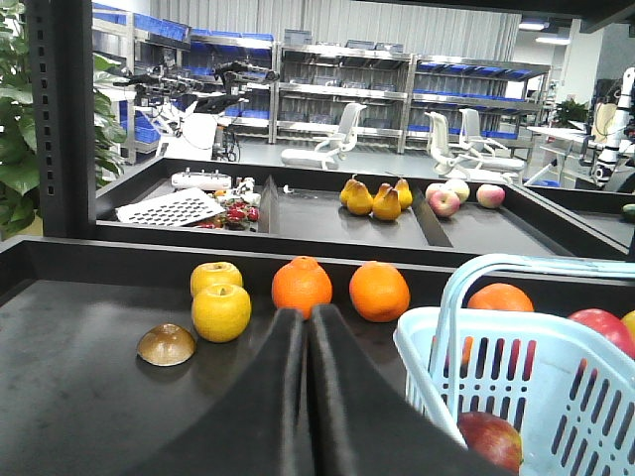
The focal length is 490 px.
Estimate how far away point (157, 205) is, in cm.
116.4
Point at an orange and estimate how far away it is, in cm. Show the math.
Location: (378, 288)
Endpoints: (355, 307), (402, 276)
Apparent span = sqrt((402 - 355)^2 + (307 - 276)^2) = 56 px
Real span: about 8.6 cm
Depth = focal length * real span / apparent span = 490 * 8.6 / 56 = 75.2 cm
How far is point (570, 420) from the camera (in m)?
0.474
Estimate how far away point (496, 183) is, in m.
1.616
